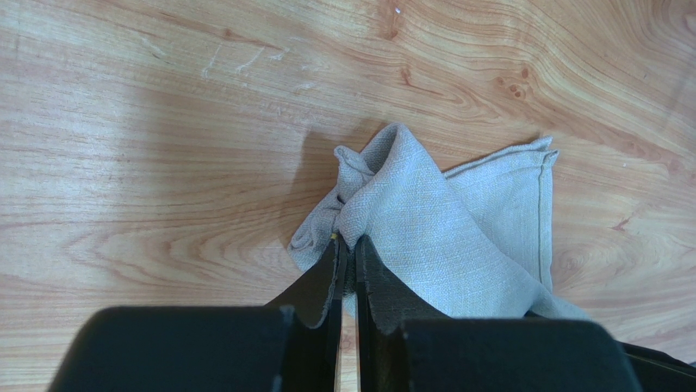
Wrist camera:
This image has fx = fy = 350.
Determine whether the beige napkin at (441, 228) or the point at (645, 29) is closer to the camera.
the beige napkin at (441, 228)
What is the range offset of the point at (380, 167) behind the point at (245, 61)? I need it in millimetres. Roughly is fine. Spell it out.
thirty-one millimetres
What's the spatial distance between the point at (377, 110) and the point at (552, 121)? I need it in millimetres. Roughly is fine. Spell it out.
one hundred twenty-five millimetres
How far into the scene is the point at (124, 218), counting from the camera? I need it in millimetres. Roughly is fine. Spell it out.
one hundred twenty-five millimetres
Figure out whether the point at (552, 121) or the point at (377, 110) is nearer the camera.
the point at (377, 110)
